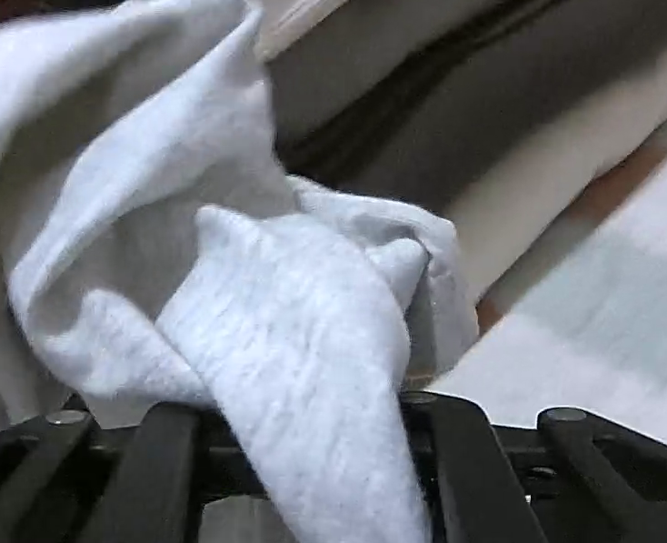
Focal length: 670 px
estimated 3D distance, the surface at (x=190, y=508) to the surface at (x=623, y=185): 309 mm
the surface at (x=483, y=152) distance from viewpoint: 269 mm
depth at the surface at (x=623, y=185): 324 mm
